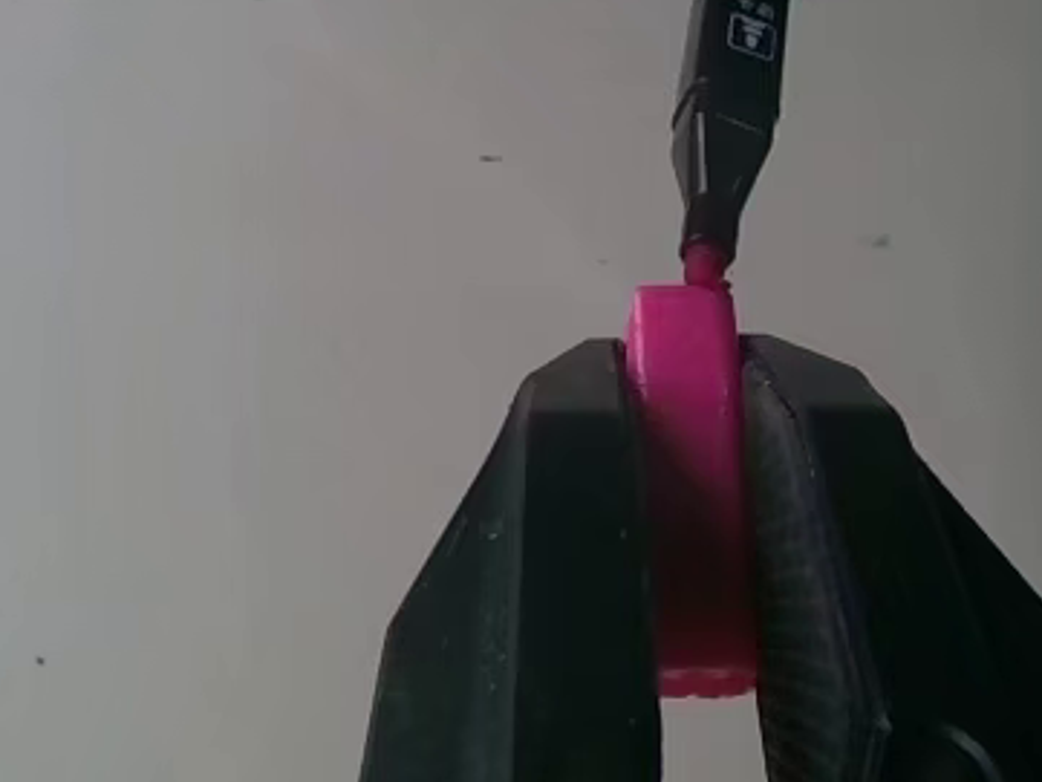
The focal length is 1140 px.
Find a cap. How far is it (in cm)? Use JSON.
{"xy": [688, 457], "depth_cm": 8.8}
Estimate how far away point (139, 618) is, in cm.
16.4
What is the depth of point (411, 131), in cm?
22.0
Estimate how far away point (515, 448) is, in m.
0.08
